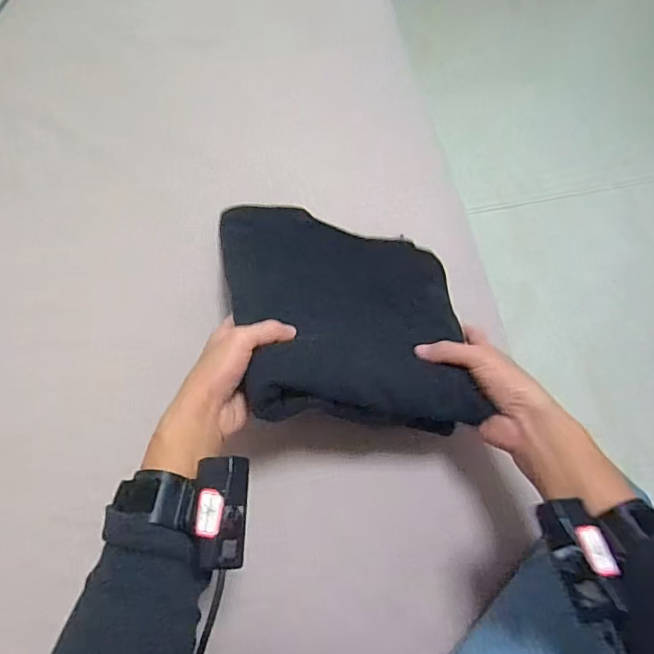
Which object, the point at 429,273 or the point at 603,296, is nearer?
the point at 429,273

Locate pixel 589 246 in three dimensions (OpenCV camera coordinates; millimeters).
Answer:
(586, -184, 1207)

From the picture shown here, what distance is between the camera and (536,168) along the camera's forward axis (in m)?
1.25

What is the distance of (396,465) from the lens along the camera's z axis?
525 mm

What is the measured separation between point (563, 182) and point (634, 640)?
106.2 centimetres

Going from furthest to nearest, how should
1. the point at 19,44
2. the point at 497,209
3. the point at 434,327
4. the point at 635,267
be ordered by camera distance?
the point at 497,209, the point at 635,267, the point at 19,44, the point at 434,327

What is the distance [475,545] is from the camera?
513 mm

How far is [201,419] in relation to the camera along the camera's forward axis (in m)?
0.39

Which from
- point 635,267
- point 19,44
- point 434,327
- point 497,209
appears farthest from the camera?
point 497,209

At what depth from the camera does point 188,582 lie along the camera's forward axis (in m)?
0.34

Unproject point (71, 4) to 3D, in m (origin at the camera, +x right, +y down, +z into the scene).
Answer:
(-0.372, -0.470, 0.706)

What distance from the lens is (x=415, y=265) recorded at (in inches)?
22.19

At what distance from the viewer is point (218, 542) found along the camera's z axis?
0.34 meters

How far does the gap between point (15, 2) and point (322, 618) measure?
88.6cm

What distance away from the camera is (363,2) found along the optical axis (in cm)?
74.8

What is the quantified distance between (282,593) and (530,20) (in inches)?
60.95

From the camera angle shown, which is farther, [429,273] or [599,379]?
[599,379]

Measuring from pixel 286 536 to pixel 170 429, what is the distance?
188mm

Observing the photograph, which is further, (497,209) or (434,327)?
(497,209)

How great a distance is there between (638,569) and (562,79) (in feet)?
4.67

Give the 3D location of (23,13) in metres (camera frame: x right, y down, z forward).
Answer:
(-0.435, -0.451, 0.692)

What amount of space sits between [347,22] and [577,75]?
3.196 ft

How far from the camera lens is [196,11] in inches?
28.77
